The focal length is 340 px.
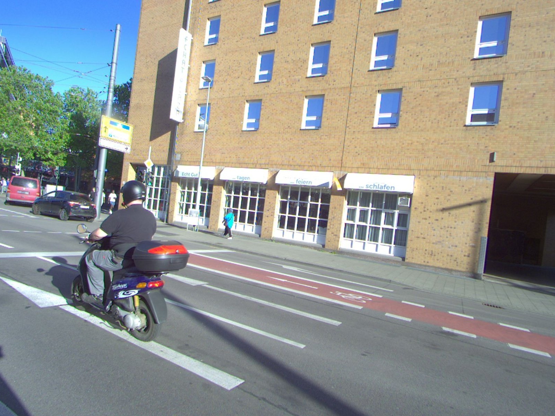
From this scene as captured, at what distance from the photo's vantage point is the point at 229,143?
2103 centimetres

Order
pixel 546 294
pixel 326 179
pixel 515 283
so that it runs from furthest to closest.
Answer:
pixel 326 179 → pixel 515 283 → pixel 546 294

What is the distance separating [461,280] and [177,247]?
1315 cm

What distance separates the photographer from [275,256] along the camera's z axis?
13.8 m

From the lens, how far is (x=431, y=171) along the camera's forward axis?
15.6 m

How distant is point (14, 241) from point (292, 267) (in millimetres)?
8290

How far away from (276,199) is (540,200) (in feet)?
53.5

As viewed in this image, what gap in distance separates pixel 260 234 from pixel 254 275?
1071 centimetres

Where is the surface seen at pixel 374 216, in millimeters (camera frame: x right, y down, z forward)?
(4704, 419, 17050)

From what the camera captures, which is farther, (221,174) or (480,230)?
(221,174)

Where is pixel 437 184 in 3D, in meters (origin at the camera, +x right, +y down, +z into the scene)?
(7.03, -0.98, 15.49)

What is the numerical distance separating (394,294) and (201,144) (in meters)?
16.4

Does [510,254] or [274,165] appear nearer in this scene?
[274,165]

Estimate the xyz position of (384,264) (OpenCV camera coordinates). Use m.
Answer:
(4.74, 2.43, 15.47)

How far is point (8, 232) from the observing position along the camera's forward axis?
10526 mm

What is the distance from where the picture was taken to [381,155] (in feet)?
54.9

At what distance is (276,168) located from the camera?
1934cm

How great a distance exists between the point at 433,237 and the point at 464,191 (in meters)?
2.23

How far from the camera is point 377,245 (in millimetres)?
16725

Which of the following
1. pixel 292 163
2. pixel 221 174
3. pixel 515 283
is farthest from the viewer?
pixel 221 174

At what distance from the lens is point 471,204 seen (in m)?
14.9

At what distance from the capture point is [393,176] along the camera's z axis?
53.6 feet

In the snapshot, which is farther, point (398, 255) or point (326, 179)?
point (326, 179)
